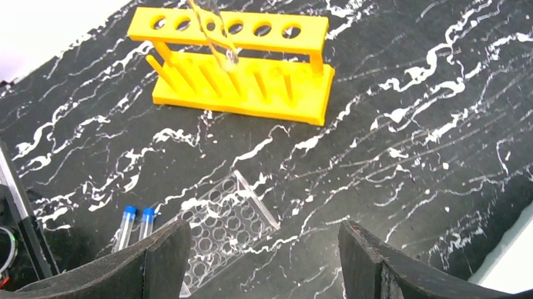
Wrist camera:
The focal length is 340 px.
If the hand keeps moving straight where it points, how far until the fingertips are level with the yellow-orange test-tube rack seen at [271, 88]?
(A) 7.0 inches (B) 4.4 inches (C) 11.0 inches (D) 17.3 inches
C
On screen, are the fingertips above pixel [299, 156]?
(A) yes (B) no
B
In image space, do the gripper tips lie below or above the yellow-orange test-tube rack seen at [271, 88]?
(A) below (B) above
A
